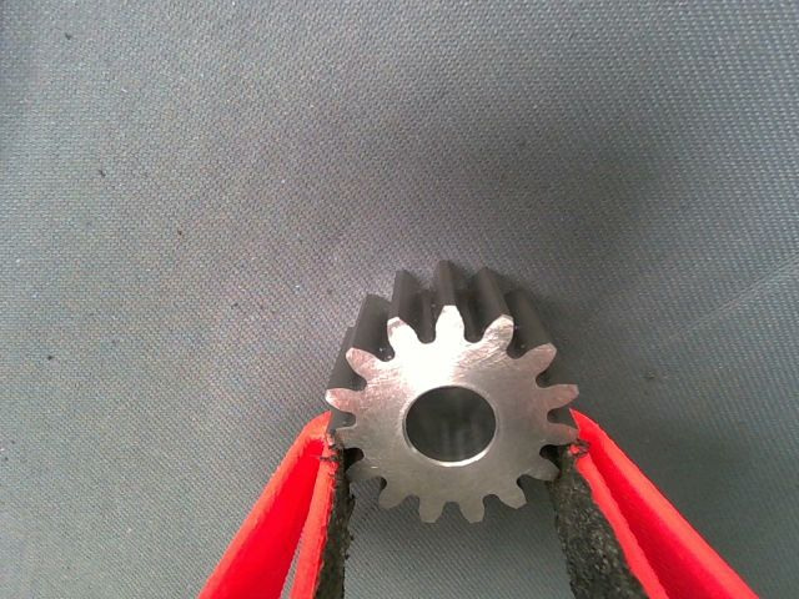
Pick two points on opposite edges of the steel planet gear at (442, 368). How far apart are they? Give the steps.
True span ≈ 4.1 cm
Endpoints: (416, 282), (483, 500)
Apparent span = √((483 − 416)² + (500 − 282)²) = 228 px
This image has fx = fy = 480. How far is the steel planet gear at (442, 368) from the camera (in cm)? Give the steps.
Distance = focal length × true span / apparent span = 480 × 4.1 / 228 = 8.6 cm
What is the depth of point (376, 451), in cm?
8.0
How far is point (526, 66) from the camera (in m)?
0.082
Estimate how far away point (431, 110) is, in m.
0.085
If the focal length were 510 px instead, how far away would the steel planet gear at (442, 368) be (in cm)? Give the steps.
Distance = focal length × true span / apparent span = 510 × 4.1 / 228 = 9.2 cm
